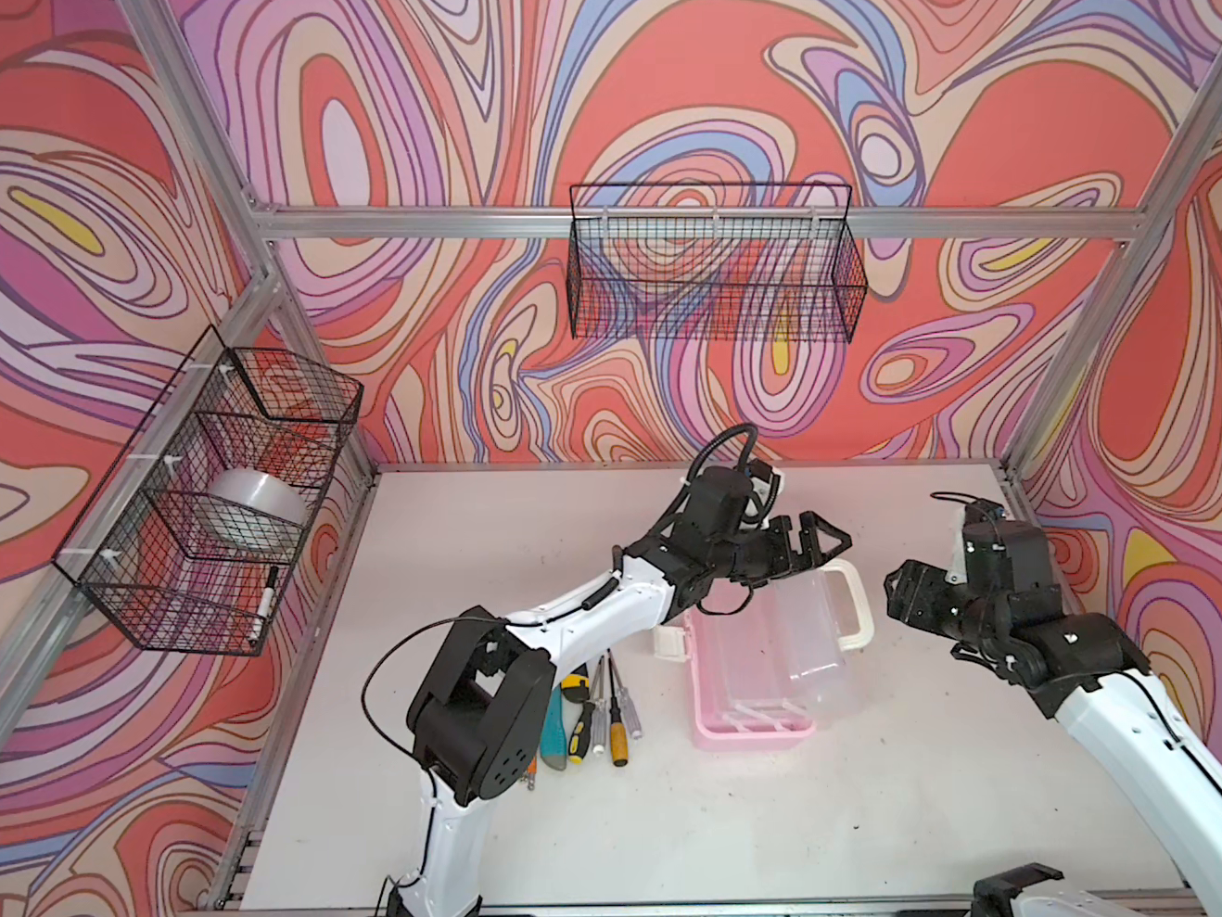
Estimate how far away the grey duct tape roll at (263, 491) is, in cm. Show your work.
Edge pixels: (214, 476), (312, 506)
Real span: about 11.0 cm
Span in the image = sqrt((312 - 214)^2 + (506 - 476)^2) = 102 px
Focal length: about 680 px
Distance = focal length * real span / span in the image = 680 * 11.0 / 102 = 73.3 cm
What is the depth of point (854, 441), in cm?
125.8
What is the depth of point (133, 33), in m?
0.73
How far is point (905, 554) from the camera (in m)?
1.12
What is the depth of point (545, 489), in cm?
126.5
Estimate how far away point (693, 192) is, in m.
0.92
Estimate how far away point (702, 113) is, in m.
0.85
